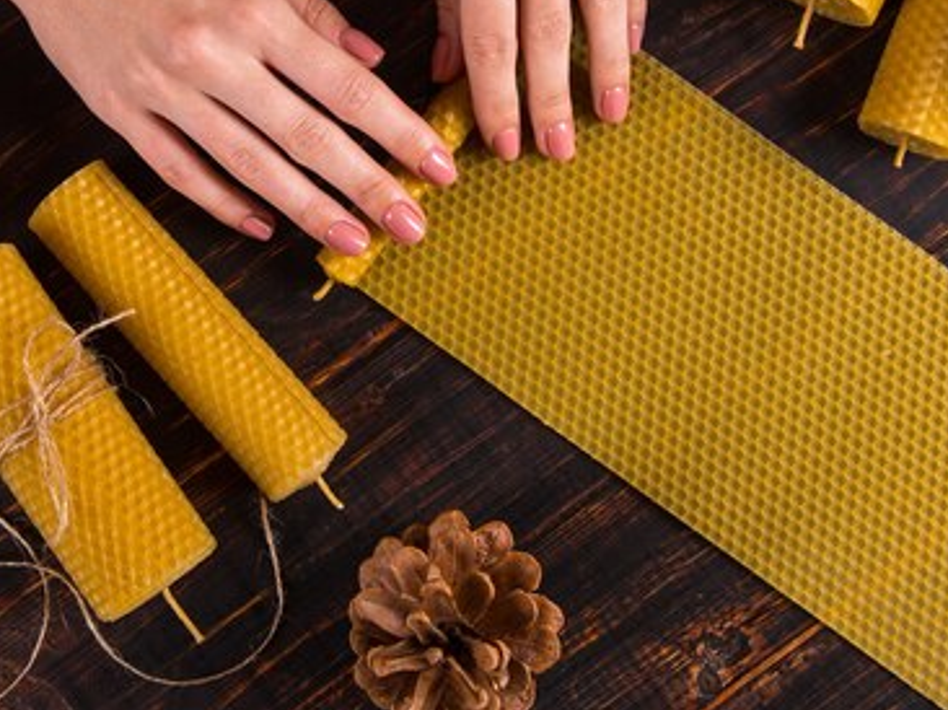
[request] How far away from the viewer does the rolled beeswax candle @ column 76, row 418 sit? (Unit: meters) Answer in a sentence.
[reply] The rolled beeswax candle @ column 76, row 418 is at a depth of 0.627 m.
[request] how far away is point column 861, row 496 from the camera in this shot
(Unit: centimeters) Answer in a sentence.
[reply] Relative to the camera, point column 861, row 496 sits at a depth of 64.3 cm.
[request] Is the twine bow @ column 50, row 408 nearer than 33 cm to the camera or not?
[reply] No.
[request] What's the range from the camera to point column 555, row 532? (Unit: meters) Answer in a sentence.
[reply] The range from the camera to point column 555, row 532 is 0.653 m.
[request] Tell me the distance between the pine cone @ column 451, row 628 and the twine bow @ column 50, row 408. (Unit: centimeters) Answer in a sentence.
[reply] The twine bow @ column 50, row 408 lies at a distance from the pine cone @ column 451, row 628 of about 14.2 cm.
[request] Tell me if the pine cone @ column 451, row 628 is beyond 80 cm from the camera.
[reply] No.
